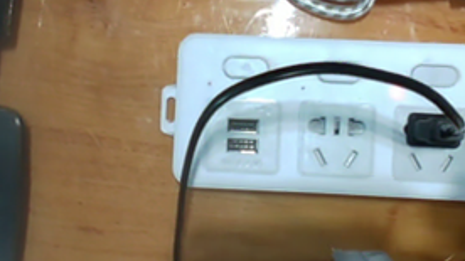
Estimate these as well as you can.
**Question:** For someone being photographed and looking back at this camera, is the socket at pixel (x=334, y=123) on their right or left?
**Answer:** left

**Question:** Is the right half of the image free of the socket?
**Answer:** no

